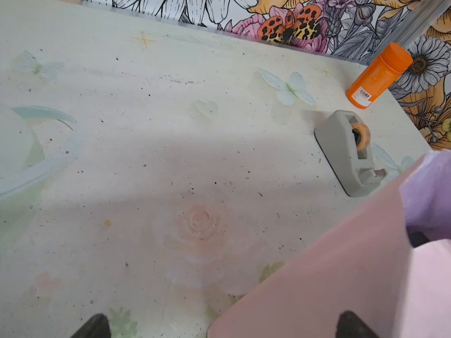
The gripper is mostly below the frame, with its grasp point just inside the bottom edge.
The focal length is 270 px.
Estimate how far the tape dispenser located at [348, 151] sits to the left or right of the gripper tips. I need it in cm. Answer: 18.1 centimetres to the right, roughly.
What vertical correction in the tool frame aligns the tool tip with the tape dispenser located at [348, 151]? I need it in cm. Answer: Move 6.0 centimetres down.
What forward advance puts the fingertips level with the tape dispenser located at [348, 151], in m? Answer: I'd say 0.299 metres.
